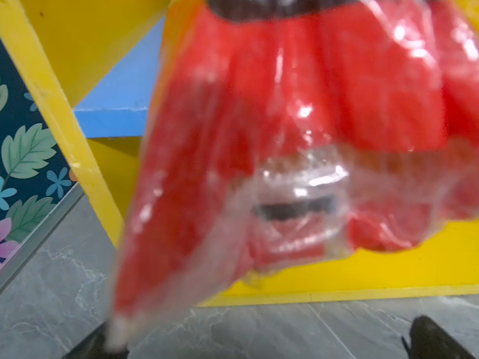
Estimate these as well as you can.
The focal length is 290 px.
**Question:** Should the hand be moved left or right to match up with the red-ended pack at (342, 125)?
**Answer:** Right.

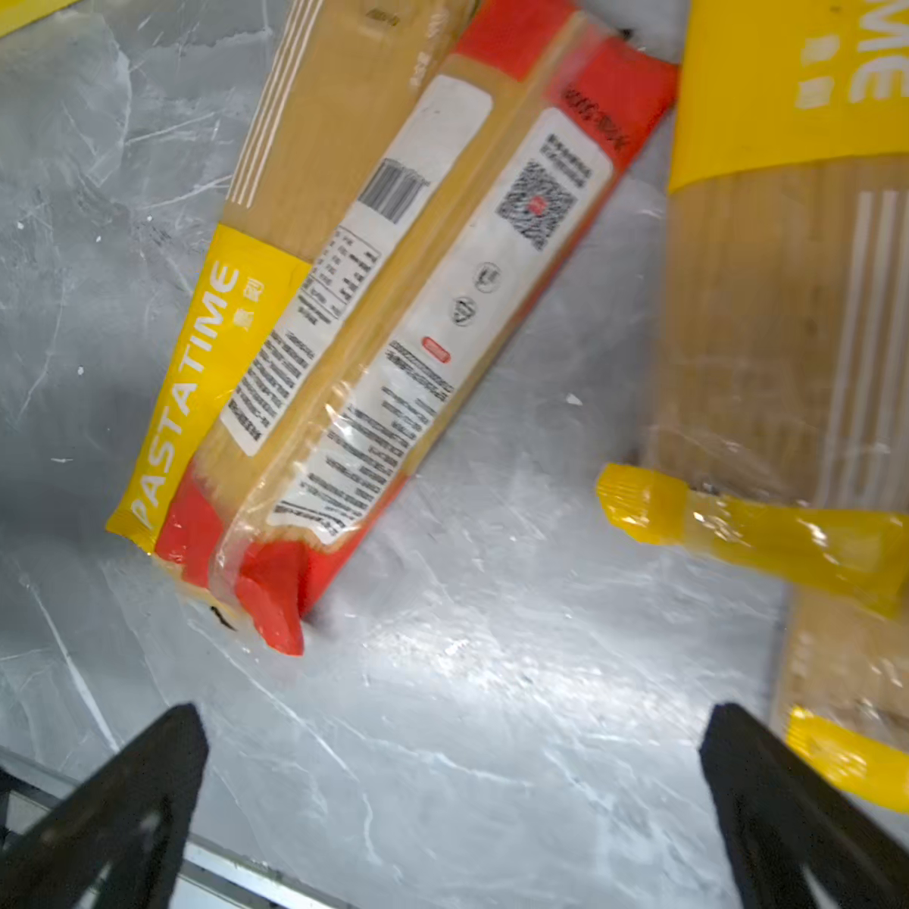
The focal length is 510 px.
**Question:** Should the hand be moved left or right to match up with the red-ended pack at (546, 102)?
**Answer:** Right.

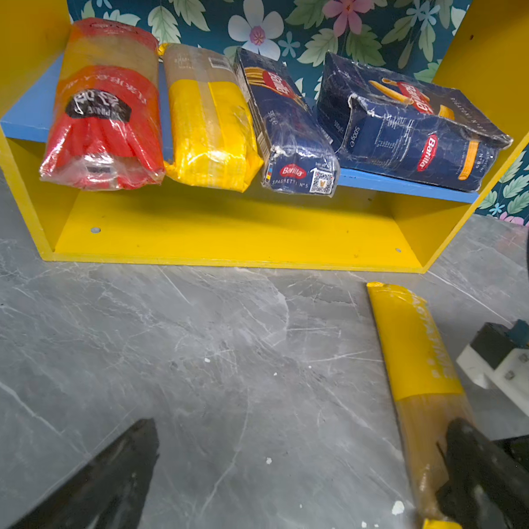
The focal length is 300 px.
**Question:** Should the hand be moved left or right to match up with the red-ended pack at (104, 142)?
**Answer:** Left.

